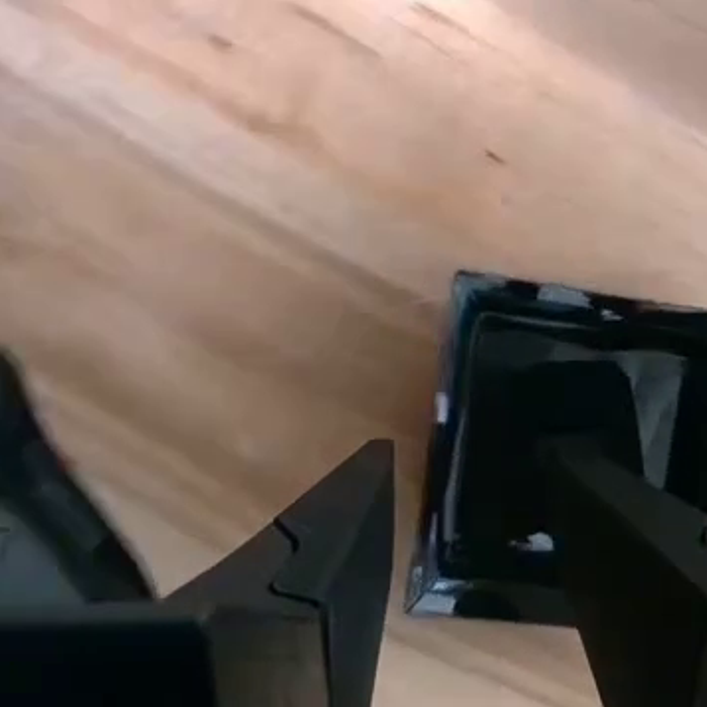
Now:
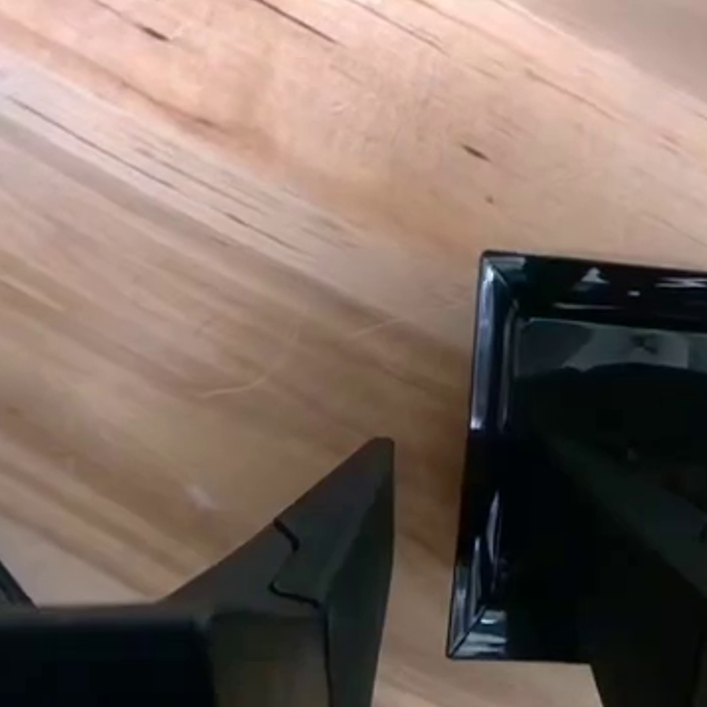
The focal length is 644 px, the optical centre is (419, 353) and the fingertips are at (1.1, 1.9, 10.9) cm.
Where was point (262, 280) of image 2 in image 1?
[308, 262]
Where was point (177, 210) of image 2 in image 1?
[235, 198]
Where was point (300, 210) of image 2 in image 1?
[342, 202]
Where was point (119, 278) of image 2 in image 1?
[183, 256]
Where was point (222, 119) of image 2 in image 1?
[279, 120]
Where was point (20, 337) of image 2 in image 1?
[90, 304]
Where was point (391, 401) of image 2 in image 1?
[413, 369]
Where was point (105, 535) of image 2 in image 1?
[143, 470]
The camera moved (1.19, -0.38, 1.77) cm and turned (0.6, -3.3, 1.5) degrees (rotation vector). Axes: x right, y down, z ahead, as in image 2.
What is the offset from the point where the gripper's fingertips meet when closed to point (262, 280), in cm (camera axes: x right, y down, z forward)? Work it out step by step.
Same point in image 1: (308, 262)
Lens distortion: small
With the camera's turn undone = (308, 262) rotated by (-0.6, 3.3, -1.5) degrees = (344, 272)
Shift in x = 344 - 262 = 82 px
Pixels from centre = 344 - 419 = -75 px
Depth = (focal length * move right - pixels from centre * move ahead) / shift = (644 * 1.19 - (-75) * 1.77) / 82 = (766.36 - (-132.75)) / 82 = 899.11 / 82 = 11.0 cm
Right of the camera = (x - centre x) * depth / focal length = (262 - 419) * 11.0 / 644 = -2.7 cm
Down from the camera = (y - centre y) * depth / focal length = (280 - 353) * 11.0 / 644 = -1.2 cm
From the fingertips = (right, down, depth) - fingertips = (-2.7, -1.2, 11.0) - (1.1, 1.9, 10.9) = (-3.8, -3.1, 0.1) cm
Is that point where the fingertips would close? no
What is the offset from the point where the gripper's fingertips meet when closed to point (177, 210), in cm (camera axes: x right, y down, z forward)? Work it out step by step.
Same point in image 1: (235, 198)
Lens distortion: small
With the camera's turn undone = (235, 198) rotated by (-0.6, 3.3, -1.5) degrees = (271, 212)
Shift in x = 271 - 177 = 94 px
Pixels from centre = 271 - 419 = -148 px
Depth = (focal length * move right - pixels from centre * move ahead) / shift = (644 * 1.19 - (-148) * 1.77) / 94 = (766.36 - (-261.96)) / 94 = 1028.32 / 94 = 10.9 cm
Right of the camera = (x - centre x) * depth / focal length = (177 - 419) * 10.9 / 644 = -4.1 cm
Down from the camera = (y - centre y) * depth / focal length = (210 - 353) * 10.9 / 644 = -2.4 cm
From the fingertips = (right, down, depth) - fingertips = (-4.1, -2.4, 10.9) - (1.1, 1.9, 10.9) = (-5.2, -4.3, 0.0) cm
Is that point where the fingertips would close? no
